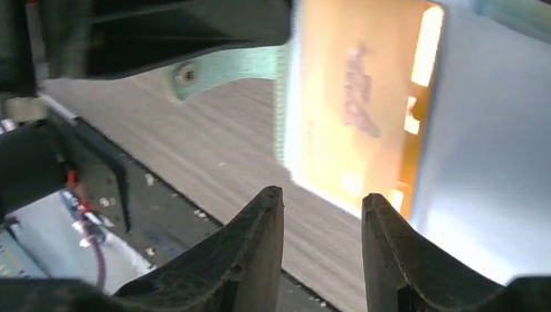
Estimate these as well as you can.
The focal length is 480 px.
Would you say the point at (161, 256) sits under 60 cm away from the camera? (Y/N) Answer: Y
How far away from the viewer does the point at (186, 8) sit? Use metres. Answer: Somewhere near 0.153 m.
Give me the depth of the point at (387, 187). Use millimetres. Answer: Looks like 173 mm.
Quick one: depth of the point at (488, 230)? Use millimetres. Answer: The depth is 153 mm.
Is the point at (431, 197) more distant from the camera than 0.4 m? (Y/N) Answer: N
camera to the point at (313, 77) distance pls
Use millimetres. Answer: It's roughly 179 mm from the lens.
